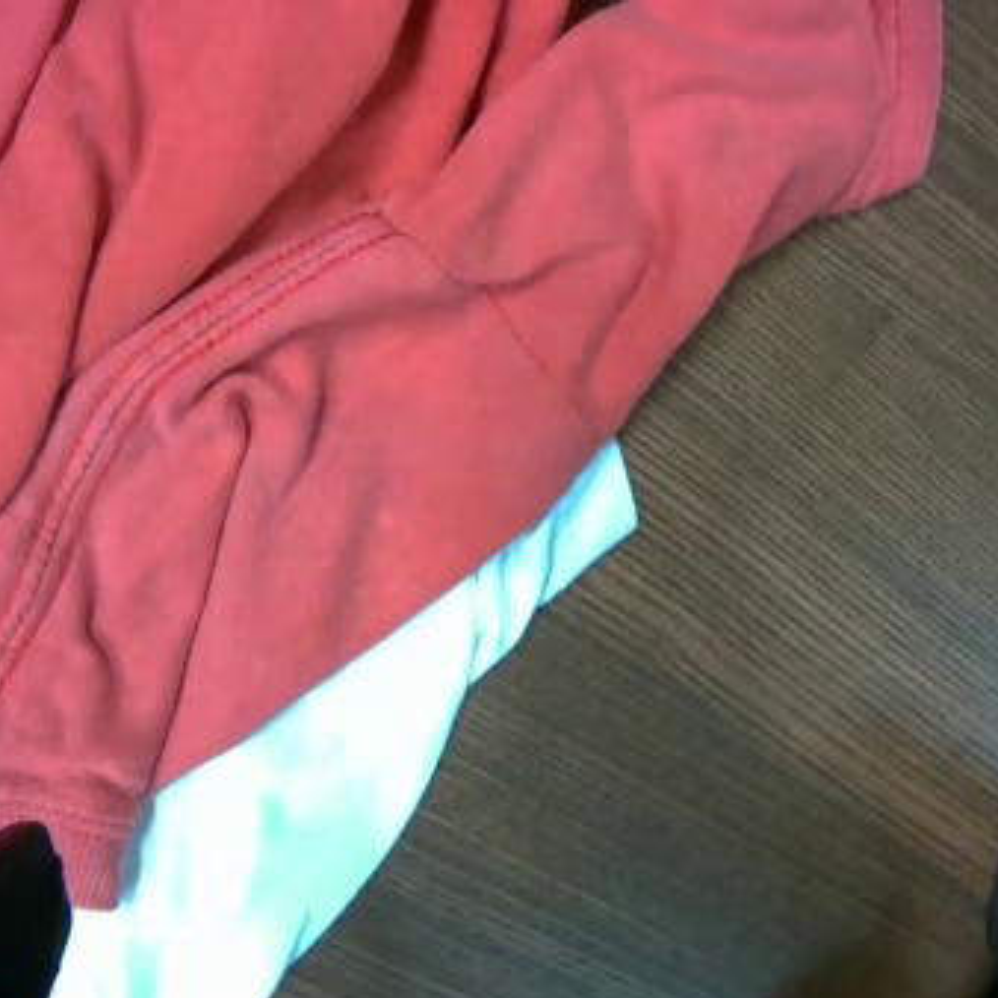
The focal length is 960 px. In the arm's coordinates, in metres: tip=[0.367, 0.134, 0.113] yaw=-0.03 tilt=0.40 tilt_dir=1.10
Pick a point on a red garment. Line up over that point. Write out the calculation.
Red garment: at (152, 308)
Where the gripper would land: (435, 635)
Gap right in the image ≈ -0.054 m
Gap up in the image ≈ 0.066 m
Image right, in the arm's axes = (cos(yaw), sin(yaw)) = (cos(-0.03), sin(-0.03)) = (1.000, -0.030)
Image up, in the arm's axes = (-sin(yaw), cos(yaw)) = (0.030, 1.000)
Move = gap right × image right + gap up × image up = -0.054 × (1.000, -0.030) + 0.066 × (0.030, 1.000) = (-0.052, 0.068) m
Target = tip + move = (0.367, 0.134) + (-0.052, 0.068) = (0.315, 0.202) m
Distance to move = √((-0.052)² + 0.068²) = 0.086 m
Lined up before the move (within 0.02 m)? 0.086 ≥ 0.02, so no
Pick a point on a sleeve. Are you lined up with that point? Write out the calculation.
Sleeve: at (716, 119)
Where the gripper would land: (435, 635)
Gap right in the image ≈ 0.054 m
Gap up in the image ≈ 0.108 m
Image right, in the arm's axes = (cos(yaw), sin(yaw)) = (cos(-0.03), sin(-0.03)) = (1.000, -0.030)
Image up, in the arm's axes = (-sin(yaw), cos(yaw)) = (0.030, 1.000)
Move = gap right × image right + gap up × image up = 0.054 × (1.000, -0.030) + 0.108 × (0.030, 1.000) = (0.057, 0.106) m
Target = tip + move = (0.367, 0.134) + (0.057, 0.106) = (0.424, 0.240) m
Distance to move = √(0.057² + 0.106²) = 0.120 m
Lined up (within 0.02 m)? 0.120 ≥ 0.02, so no
